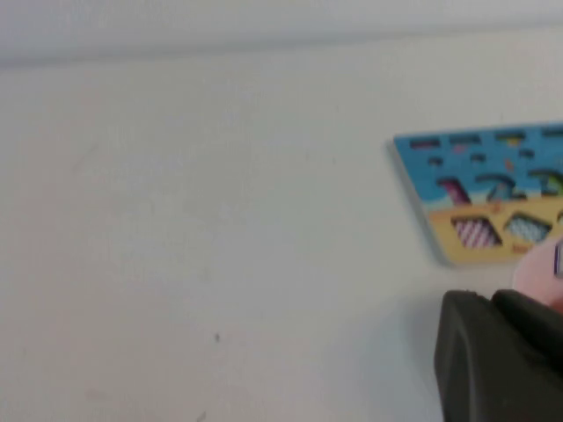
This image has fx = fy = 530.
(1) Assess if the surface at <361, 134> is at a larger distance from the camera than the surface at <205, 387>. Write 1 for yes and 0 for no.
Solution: 1
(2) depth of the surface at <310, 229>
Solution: Its depth is about 37.5 centimetres.
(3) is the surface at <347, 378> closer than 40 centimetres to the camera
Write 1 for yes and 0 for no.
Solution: 1
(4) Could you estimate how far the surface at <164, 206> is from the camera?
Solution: About 41.3 centimetres.
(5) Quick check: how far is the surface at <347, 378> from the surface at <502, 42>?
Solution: roughly 54.2 centimetres
